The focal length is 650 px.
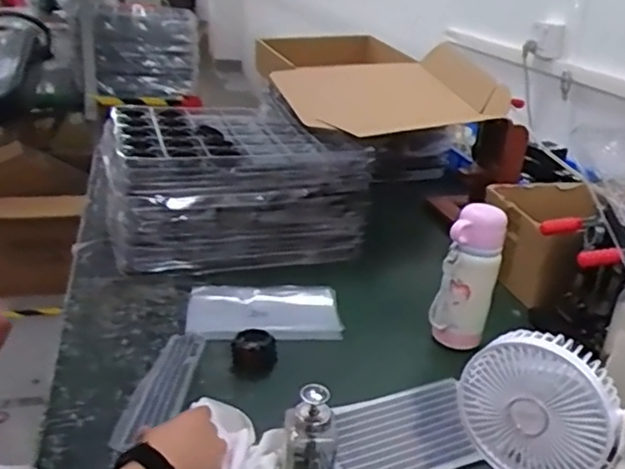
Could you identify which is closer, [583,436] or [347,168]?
[583,436]

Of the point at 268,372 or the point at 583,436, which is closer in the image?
the point at 583,436

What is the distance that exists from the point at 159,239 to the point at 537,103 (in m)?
1.156

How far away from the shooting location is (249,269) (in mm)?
1144

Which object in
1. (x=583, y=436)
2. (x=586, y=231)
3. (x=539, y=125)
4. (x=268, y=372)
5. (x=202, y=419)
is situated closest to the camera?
(x=583, y=436)

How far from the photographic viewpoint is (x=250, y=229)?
112.9cm

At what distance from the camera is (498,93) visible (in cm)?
133.1

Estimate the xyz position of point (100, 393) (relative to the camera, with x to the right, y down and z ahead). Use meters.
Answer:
(-0.261, 0.196, 0.801)

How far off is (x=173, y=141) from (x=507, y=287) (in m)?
0.649

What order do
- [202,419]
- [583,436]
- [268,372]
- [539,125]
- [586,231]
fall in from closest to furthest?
[583,436]
[202,419]
[268,372]
[586,231]
[539,125]

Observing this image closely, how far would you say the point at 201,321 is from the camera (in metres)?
0.964

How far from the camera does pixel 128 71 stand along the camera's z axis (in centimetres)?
253.5

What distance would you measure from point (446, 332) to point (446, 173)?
78.3 centimetres

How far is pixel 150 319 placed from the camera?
979mm

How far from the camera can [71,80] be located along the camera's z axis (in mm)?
2511

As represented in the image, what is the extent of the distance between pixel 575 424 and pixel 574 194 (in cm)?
71.8

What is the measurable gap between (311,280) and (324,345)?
18.8 cm

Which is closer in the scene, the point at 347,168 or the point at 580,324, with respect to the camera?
the point at 580,324

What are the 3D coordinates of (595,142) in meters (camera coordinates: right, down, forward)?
(0.346, -0.113, 0.795)

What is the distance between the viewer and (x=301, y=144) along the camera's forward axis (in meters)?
1.219

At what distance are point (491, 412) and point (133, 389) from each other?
1.392ft

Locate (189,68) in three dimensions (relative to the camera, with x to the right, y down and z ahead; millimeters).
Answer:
(-539, -731, 2852)

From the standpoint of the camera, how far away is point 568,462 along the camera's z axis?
62.2 centimetres
